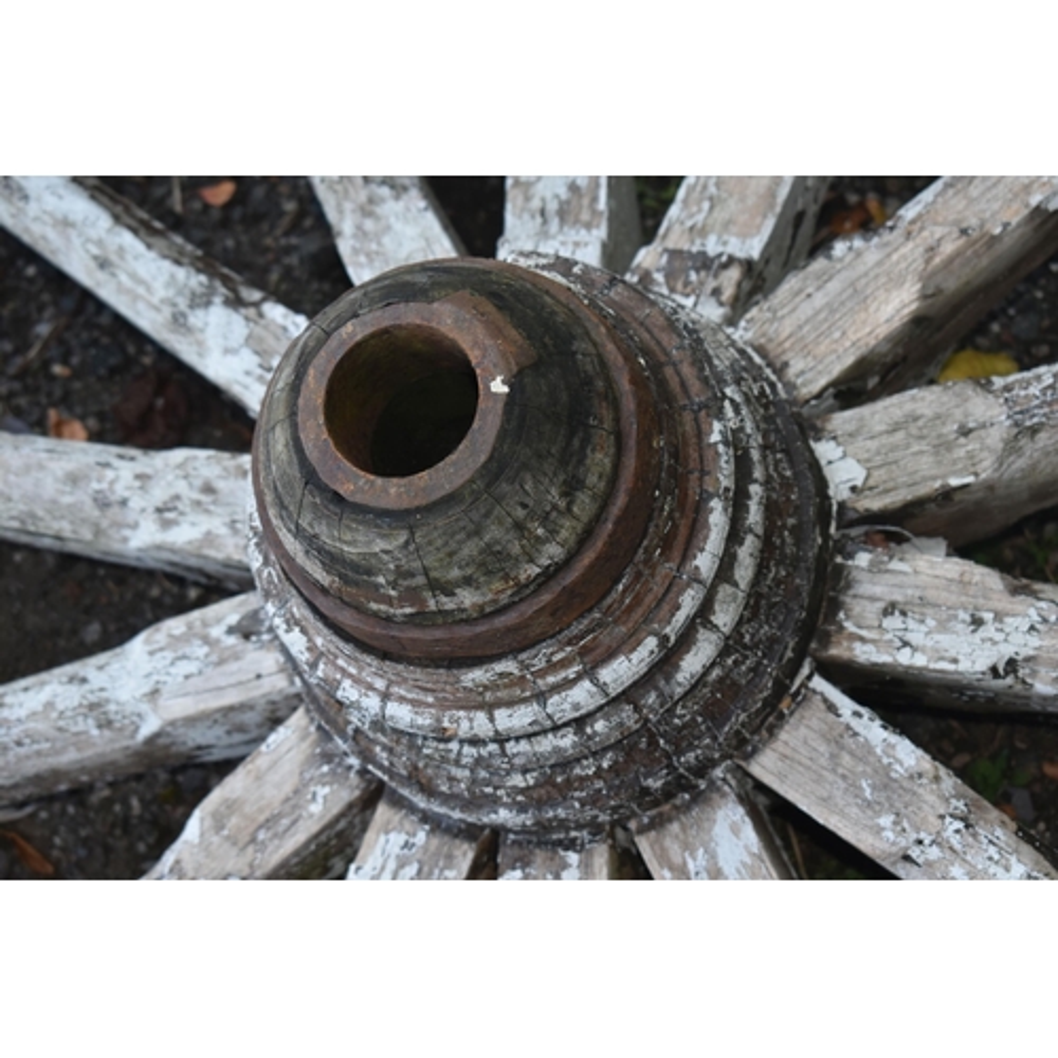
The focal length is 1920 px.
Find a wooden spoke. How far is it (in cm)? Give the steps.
Location: (278, 813)
Edge pixels: (149, 879), (360, 771)
Size in the image = √((360 − 149)² + (879 − 771)²) = 237 px
Physical size ≈ 11.6 cm
Distance = focal length × physical size / size in the image = 1920 × 11.6 / 237 = 94.0 cm
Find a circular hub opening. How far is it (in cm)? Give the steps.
Location: (400, 400)
Edge pixels: (341, 453), (460, 348)
Size in the image = √((460 − 341)² + (453 − 348)²) = 159 px
Physical size ≈ 6.5 cm
Distance = focal length × physical size / size in the image = 1920 × 6.5 / 159 = 78.5 cm
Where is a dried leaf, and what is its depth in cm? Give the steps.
Location: (976, 367)
Edge pixels: (940, 371), (1016, 362)
Size in the image = √((1016 − 940)² + (371 − 362)²) = 77 px
Physical size ≈ 4.4 cm
Distance = focal length × physical size / size in the image = 1920 × 4.4 / 77 = 109.7 cm
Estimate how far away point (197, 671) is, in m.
0.98
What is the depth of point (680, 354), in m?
0.86
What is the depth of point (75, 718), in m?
1.01
